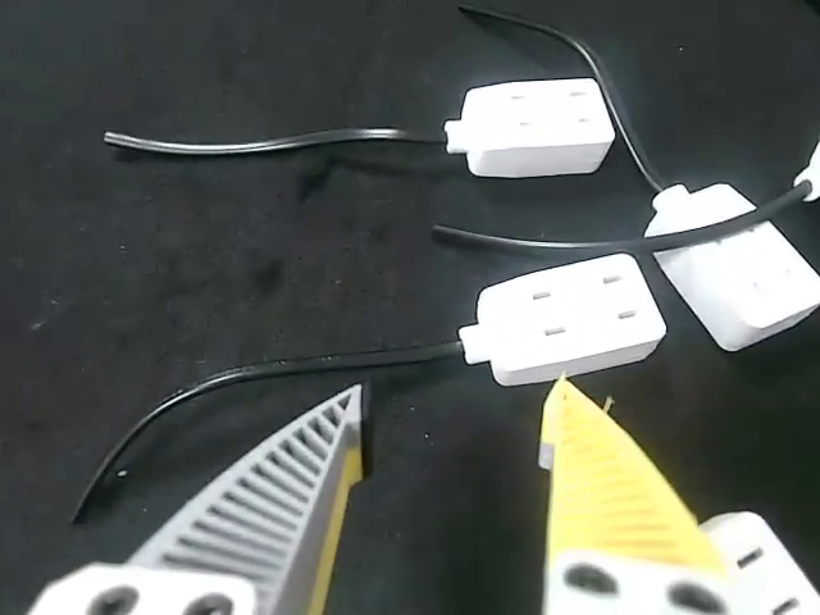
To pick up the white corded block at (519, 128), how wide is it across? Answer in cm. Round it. 3
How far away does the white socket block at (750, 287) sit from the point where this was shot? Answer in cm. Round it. 17
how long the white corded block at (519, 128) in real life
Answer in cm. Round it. 6
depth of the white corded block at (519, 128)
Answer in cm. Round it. 20
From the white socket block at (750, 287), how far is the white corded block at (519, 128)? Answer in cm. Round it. 9
